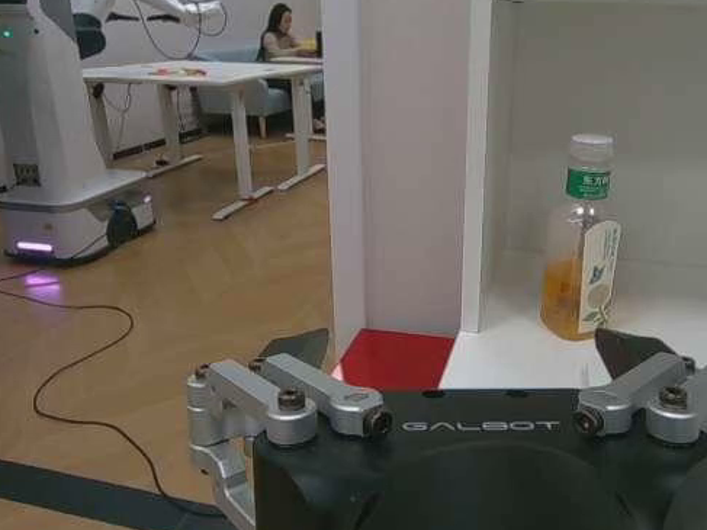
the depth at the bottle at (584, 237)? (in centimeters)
53 centimeters
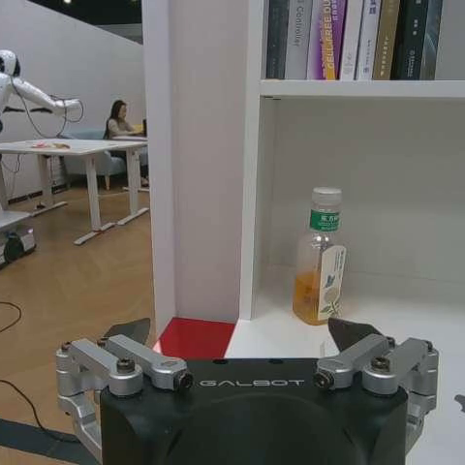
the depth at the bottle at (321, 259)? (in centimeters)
54 centimeters
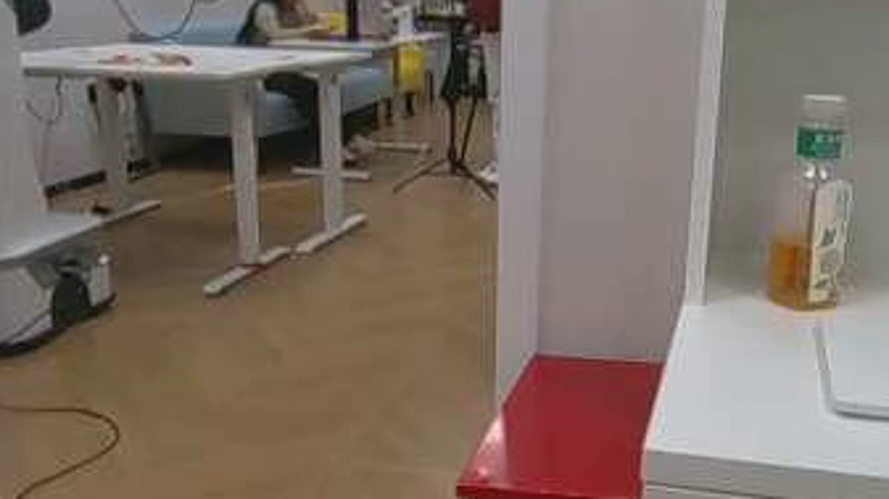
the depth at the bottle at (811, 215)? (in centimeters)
97 centimeters
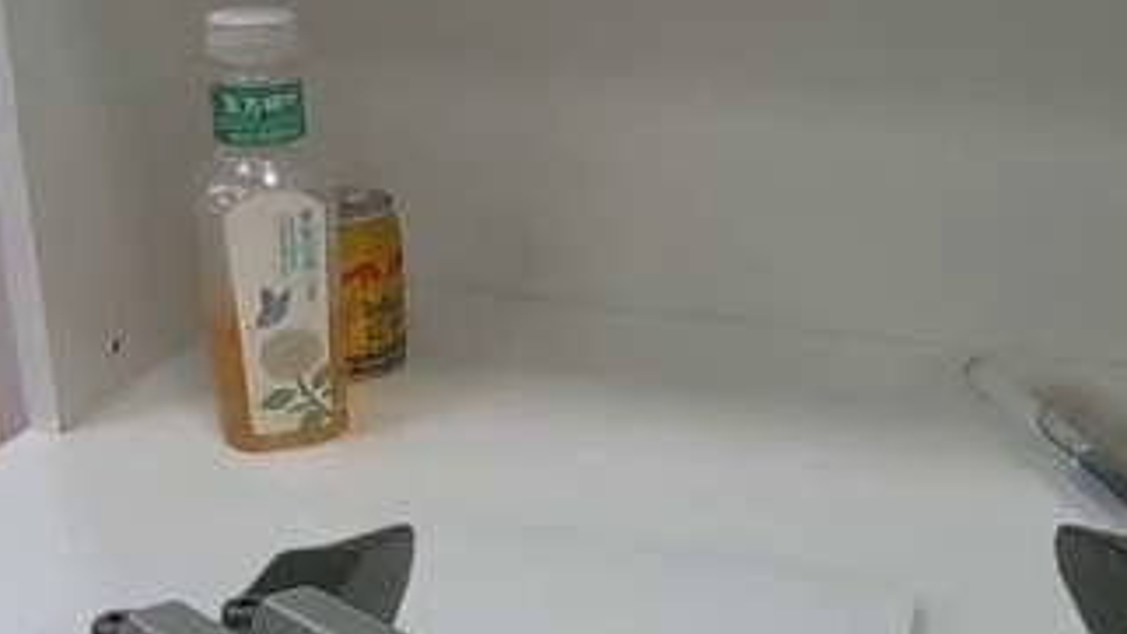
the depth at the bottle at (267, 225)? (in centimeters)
61 centimeters
